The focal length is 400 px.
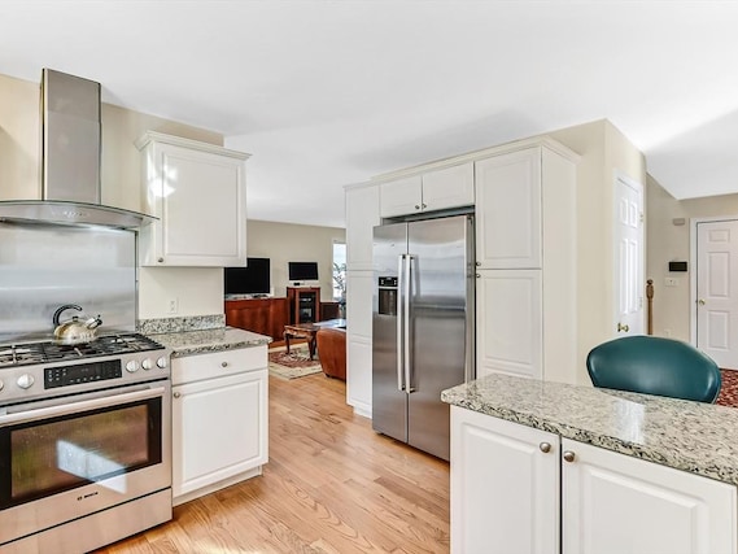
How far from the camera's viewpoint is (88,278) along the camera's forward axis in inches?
98.2

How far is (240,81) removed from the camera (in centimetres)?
229

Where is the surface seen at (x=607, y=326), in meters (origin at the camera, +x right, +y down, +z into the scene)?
(1.68, 0.35, 2.84)

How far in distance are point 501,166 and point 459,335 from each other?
119 cm

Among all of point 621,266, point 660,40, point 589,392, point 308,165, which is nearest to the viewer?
point 589,392

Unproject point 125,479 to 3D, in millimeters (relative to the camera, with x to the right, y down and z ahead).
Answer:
(-1232, 1021, 2001)

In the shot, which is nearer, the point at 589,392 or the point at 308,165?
the point at 589,392

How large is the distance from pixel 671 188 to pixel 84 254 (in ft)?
20.8

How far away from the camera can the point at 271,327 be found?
7.54 meters

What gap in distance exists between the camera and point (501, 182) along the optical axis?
2740 mm

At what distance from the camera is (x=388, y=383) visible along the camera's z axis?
3288mm

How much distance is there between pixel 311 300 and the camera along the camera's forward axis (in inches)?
329

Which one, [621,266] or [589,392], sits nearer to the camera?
[589,392]

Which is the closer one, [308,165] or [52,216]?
[52,216]

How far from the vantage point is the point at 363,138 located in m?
3.27

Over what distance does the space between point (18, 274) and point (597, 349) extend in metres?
3.05

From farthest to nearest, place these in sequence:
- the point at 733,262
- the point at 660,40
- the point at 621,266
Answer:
the point at 733,262 > the point at 621,266 > the point at 660,40

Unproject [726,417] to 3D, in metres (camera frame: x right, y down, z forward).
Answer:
(1.12, 0.44, 1.27)

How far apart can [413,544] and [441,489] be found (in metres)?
0.56

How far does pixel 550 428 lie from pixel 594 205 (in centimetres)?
218

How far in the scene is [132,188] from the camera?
105 inches

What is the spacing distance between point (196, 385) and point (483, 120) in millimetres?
2596

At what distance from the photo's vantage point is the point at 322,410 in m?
3.97
